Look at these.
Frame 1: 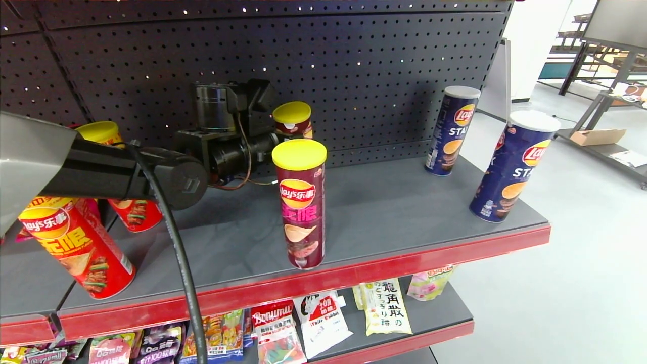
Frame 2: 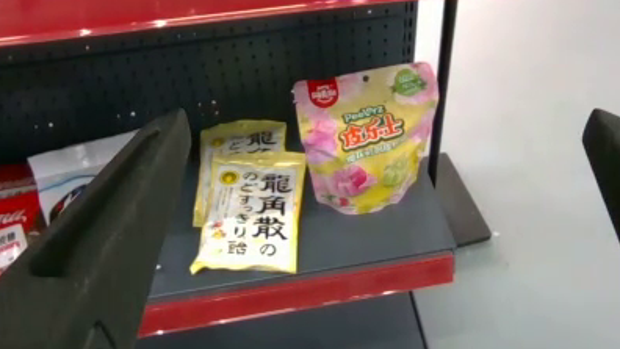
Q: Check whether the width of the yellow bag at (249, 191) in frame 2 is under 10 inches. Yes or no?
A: yes
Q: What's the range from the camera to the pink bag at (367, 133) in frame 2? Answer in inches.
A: 25.8 inches
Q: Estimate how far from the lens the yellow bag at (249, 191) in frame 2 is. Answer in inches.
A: 28.6 inches
